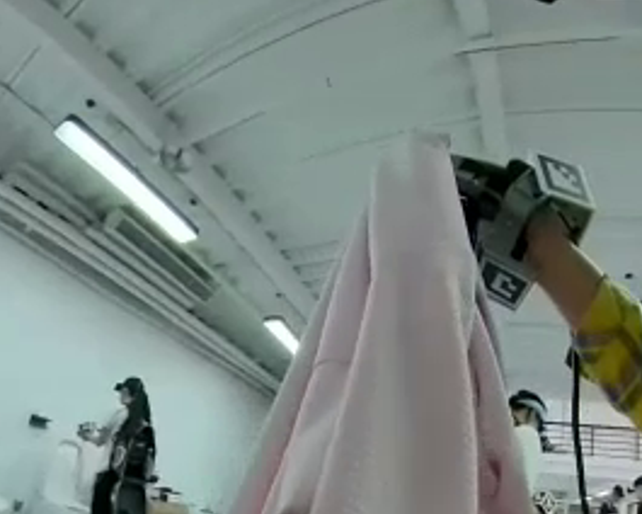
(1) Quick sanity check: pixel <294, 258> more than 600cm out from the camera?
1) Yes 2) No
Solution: 2
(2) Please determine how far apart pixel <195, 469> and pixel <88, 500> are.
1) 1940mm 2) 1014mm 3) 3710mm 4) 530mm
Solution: 1
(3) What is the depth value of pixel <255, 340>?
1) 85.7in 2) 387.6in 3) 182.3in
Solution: 3
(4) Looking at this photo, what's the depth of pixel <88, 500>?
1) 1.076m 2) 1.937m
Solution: 2
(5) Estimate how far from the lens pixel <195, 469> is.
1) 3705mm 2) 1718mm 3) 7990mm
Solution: 1
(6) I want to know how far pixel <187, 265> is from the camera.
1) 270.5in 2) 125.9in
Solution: 2
